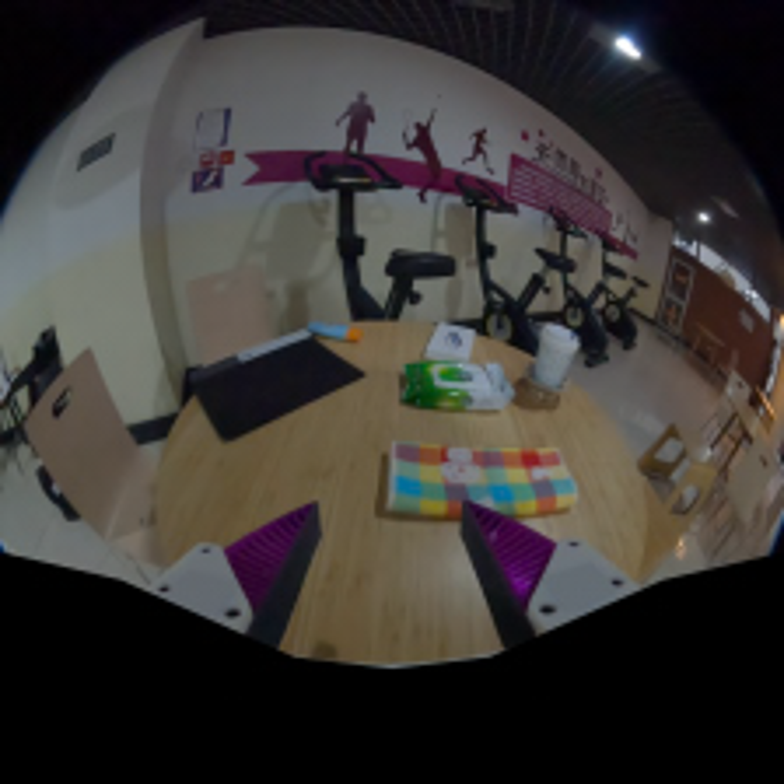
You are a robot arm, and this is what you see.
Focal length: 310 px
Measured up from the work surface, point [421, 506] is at 1.9 centimeters.
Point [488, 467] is 1.5 centimeters above the work surface.
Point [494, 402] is 2.3 centimeters above the work surface.
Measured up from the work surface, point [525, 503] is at 1.9 centimeters.
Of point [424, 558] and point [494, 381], point [494, 381] is higher.
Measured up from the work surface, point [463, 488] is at 1.5 centimeters.
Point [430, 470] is 1.8 centimeters above the work surface.
